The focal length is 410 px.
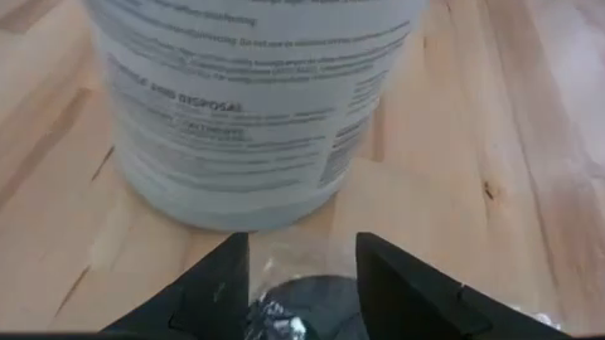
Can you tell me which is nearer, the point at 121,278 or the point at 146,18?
the point at 146,18

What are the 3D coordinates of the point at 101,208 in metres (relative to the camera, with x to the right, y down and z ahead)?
(-0.080, 0.015, 0.155)

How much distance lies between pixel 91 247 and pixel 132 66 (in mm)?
77

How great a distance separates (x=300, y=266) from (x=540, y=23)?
0.936 ft

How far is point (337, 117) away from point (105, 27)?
6.8cm

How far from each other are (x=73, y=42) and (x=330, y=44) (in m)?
0.174

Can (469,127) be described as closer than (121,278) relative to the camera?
No

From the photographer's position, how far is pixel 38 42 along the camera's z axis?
0.205 meters

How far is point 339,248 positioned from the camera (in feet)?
0.547

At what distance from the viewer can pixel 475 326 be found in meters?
0.061

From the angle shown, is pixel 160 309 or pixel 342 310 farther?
pixel 342 310

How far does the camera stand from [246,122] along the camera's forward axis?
4.41 inches

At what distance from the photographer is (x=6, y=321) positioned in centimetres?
12.3

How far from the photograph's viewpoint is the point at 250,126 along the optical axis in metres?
0.114

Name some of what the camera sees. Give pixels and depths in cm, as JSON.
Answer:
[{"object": "canister", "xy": [256, 88], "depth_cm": 10.3}]

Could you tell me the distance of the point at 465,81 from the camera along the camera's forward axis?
0.843 feet

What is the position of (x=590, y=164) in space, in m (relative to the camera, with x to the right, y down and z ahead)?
(0.155, -0.003, 0.232)

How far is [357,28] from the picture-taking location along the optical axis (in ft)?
0.327
